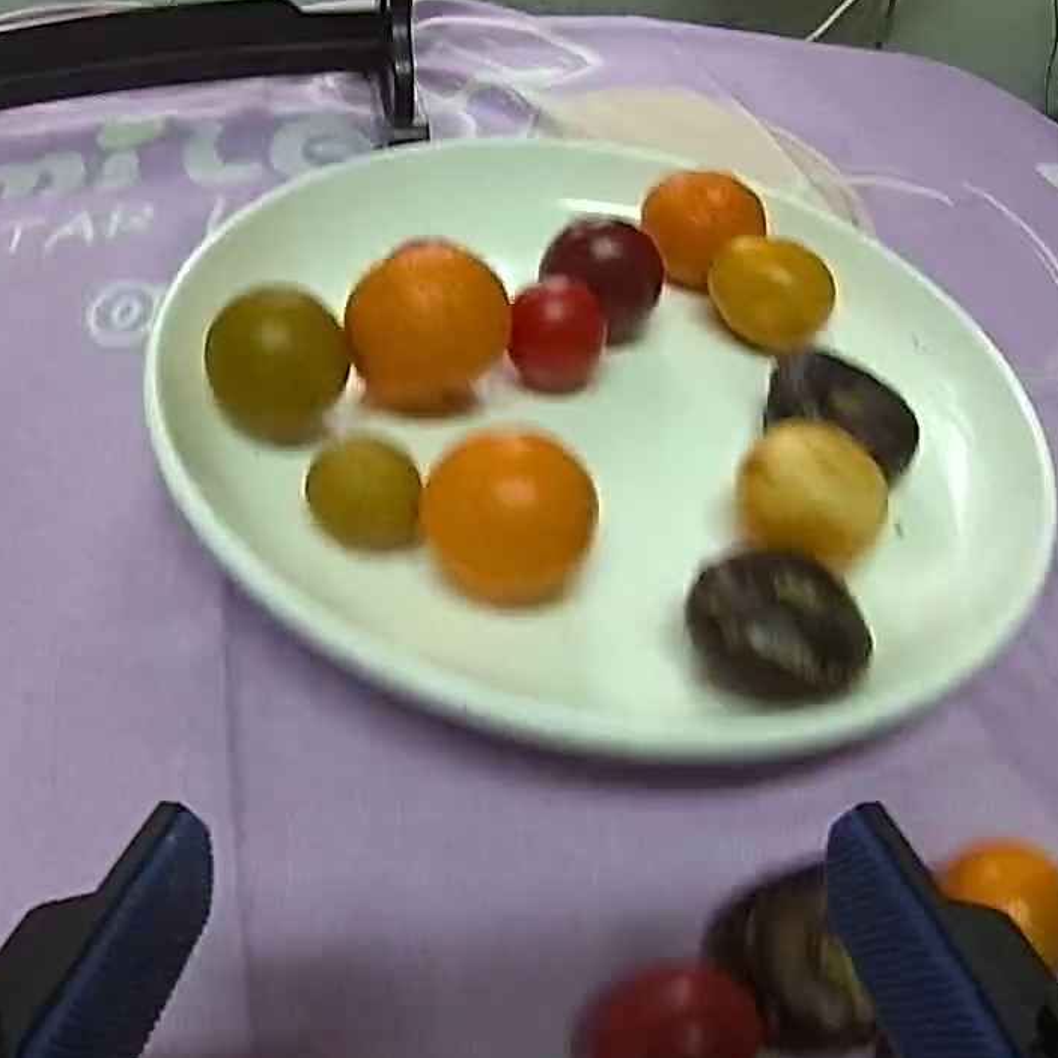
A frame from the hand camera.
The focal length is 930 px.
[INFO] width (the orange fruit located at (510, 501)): 3.8 centimeters
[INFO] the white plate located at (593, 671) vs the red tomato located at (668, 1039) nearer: the red tomato
